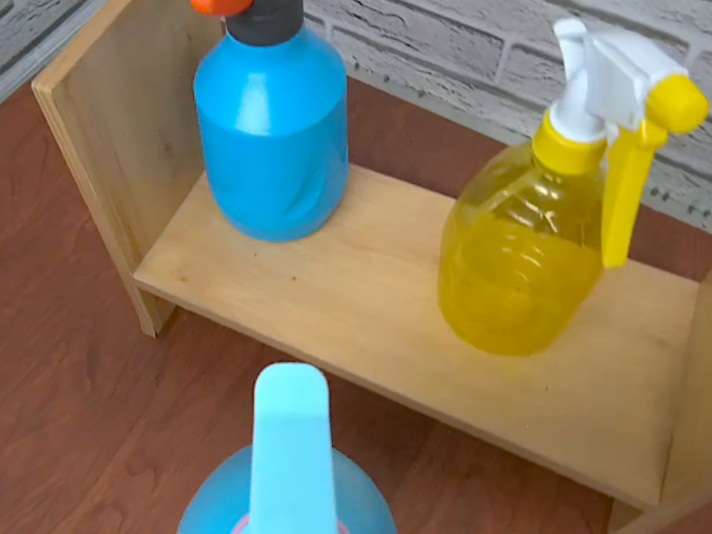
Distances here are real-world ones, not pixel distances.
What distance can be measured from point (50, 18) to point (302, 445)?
2.532ft

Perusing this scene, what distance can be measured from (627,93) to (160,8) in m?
0.251

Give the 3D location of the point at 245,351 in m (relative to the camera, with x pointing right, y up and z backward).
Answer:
(-0.089, -0.063, -0.463)

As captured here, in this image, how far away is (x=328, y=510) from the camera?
0.092 meters

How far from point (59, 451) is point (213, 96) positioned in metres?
0.258

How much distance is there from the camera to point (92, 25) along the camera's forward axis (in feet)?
1.026

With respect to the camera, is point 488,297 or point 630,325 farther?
point 630,325

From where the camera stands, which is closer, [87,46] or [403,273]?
[87,46]

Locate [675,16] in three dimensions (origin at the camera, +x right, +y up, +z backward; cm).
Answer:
(22.9, 16.6, -49.2)

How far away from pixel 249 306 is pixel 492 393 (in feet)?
0.530

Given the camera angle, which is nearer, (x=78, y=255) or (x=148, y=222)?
(x=148, y=222)

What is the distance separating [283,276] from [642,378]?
23.2 centimetres

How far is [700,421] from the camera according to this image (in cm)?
32.8

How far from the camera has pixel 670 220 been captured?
548mm

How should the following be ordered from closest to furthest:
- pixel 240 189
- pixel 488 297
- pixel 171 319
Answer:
pixel 488 297 < pixel 240 189 < pixel 171 319

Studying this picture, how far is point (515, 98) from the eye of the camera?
23.67 inches

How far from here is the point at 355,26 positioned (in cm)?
64.2

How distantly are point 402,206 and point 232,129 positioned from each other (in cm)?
14.5

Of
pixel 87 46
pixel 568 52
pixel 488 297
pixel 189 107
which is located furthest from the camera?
pixel 189 107

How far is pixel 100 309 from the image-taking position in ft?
1.566

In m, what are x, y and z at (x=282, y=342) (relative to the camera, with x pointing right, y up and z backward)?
(-0.050, -0.047, -0.383)

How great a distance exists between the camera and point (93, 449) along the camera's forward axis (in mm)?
411

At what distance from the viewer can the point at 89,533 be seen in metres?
0.379
